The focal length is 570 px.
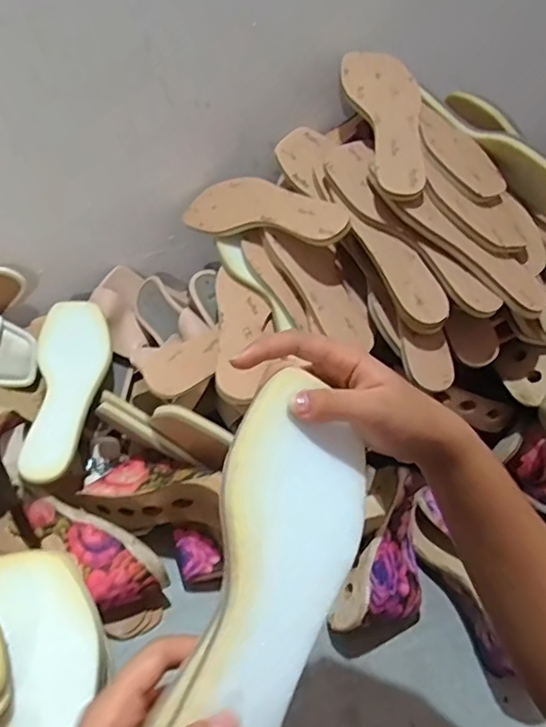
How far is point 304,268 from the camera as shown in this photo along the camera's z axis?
2.069ft

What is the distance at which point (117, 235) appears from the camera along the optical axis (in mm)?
764

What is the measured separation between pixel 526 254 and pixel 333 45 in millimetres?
358

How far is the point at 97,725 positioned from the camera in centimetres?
24.5

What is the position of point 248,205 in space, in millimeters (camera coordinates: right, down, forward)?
(-29, -189, 679)

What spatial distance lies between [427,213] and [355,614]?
15.97 inches

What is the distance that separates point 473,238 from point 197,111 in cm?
35.7

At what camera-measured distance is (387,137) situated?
2.031 ft

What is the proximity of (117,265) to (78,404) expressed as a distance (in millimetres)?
242

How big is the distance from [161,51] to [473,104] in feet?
1.216

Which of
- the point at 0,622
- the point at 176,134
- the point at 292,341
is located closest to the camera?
the point at 292,341

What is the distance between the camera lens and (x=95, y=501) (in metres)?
0.603

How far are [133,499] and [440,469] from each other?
13.42 inches

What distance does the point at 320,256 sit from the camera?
2.081 ft

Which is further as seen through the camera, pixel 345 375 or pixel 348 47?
pixel 348 47

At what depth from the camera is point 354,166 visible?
64.6 centimetres

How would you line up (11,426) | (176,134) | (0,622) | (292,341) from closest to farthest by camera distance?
(292,341), (0,622), (11,426), (176,134)

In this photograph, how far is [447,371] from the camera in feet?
1.929

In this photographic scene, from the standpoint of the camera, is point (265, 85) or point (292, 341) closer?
point (292, 341)

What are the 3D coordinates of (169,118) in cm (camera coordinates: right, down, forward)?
(-12.3, -29.0, 67.5)

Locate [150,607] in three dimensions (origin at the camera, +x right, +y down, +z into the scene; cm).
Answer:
(-12.3, 24.6, 57.3)

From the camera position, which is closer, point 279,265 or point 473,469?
point 473,469

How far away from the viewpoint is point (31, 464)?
57.0 centimetres
